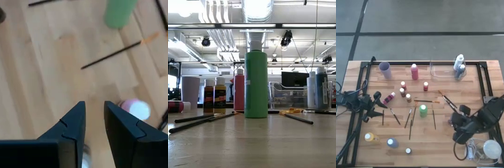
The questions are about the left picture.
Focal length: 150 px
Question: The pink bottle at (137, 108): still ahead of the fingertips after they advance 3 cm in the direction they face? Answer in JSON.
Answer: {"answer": true}

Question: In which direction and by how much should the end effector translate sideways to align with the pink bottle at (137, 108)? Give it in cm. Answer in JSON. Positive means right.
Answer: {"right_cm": 5.8}

